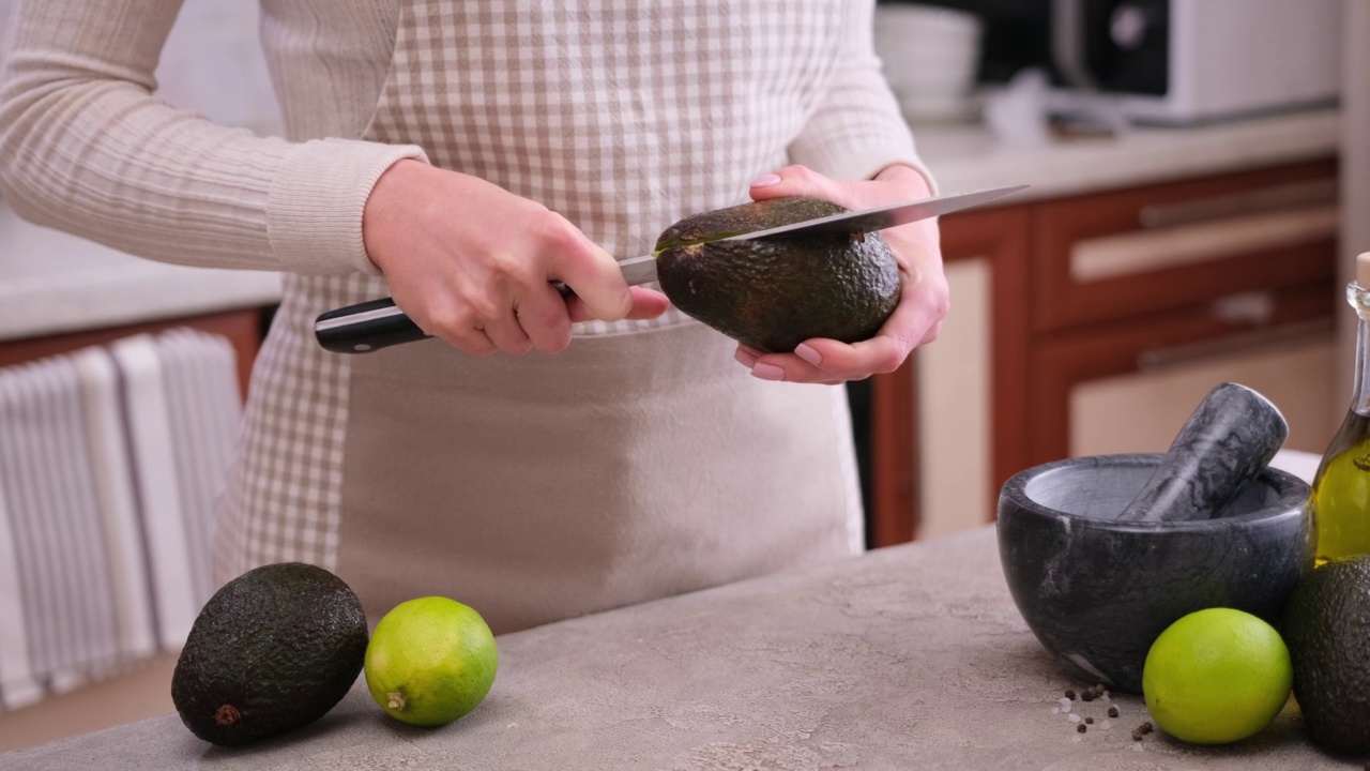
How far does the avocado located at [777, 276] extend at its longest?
10.3 centimetres
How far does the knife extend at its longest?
32.7 centimetres
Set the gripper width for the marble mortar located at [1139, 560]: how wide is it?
12.6 centimetres
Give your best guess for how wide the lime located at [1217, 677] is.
5.2 centimetres
